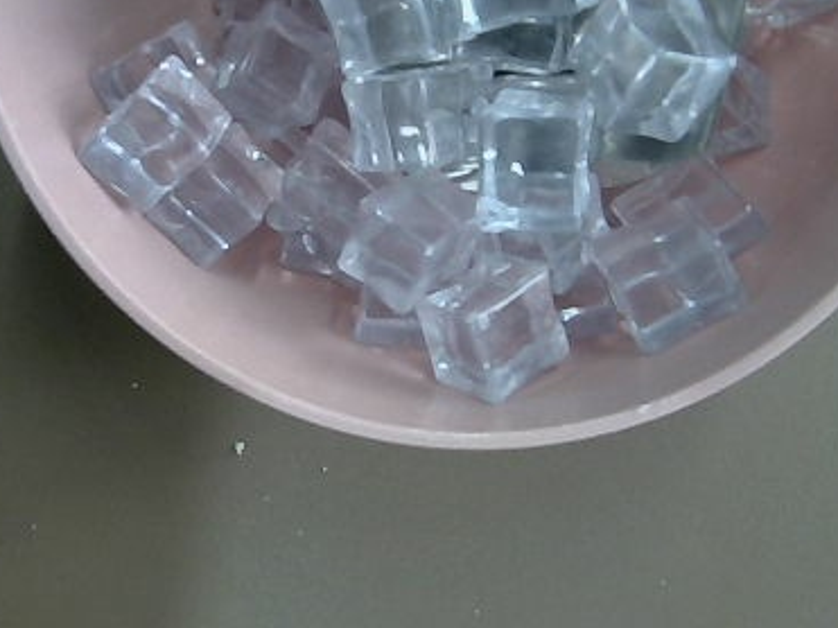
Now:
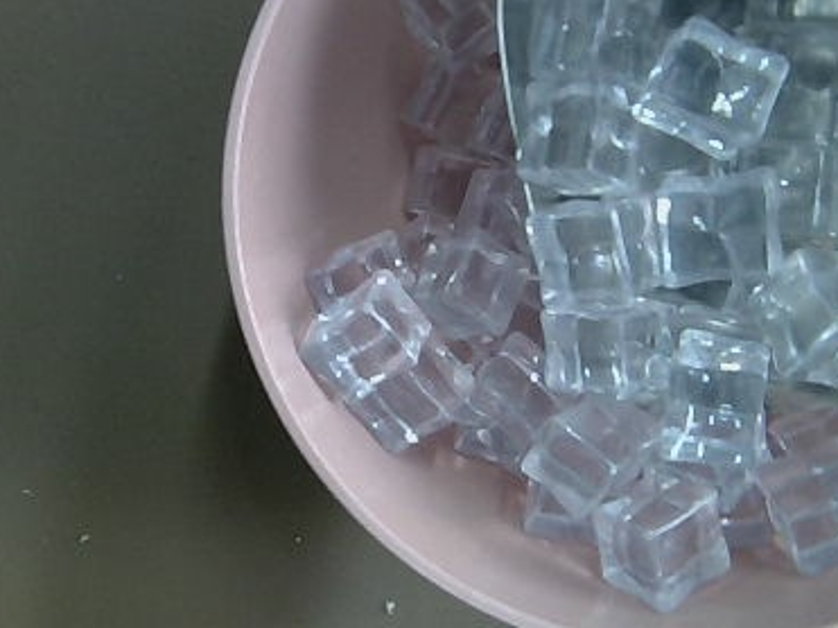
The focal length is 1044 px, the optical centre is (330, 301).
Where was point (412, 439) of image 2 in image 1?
[222, 249]
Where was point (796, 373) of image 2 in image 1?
[620, 123]
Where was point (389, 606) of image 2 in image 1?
[239, 446]
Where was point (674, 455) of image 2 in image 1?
[495, 229]
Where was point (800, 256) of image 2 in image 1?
out of view
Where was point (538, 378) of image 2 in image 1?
[348, 162]
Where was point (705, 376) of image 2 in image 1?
[523, 137]
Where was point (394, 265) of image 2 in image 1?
[189, 55]
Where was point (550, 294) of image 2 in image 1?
[350, 63]
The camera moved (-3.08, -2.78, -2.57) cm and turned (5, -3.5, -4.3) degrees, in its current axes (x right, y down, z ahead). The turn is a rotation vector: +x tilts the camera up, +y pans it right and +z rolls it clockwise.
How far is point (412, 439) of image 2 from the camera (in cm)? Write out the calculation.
In image 1: (222, 249)
Lens distortion: small
Corrected for the turn = (222, 249) rotated by (-5, 3.5, 4.3) degrees = (287, 335)
Disparity in x = 287 - 412 = -125 px
Pixels from centre = 287 - 330 = -43 px
Depth = (focal length * move right - pixels from centre * move ahead) / disparity = (1044 * (-3.08) - (-43) * (-2.57)) / (-125) = (-3215.52 - 110.51) / (-125) = -3326.03 / (-125) = 26.6 cm
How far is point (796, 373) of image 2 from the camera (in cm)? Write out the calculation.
In image 1: (620, 123)
Lens distortion: small
Corrected for the turn = (620, 123) rotated by (-5, 3.5, 4.3) degrees = (696, 238)
Disparity in y = 238 - 373 = -135 px
Pixels from centre = 238 - 301 = -63 px
Depth = (focal length * move down - pixels from centre * move ahead) / disparity = (1044 * (-2.78) - (-63) * (-2.57)) / (-135) = (-2902.32 - 161.91) / (-135) = -3064.23 / (-135) = 22.7 cm
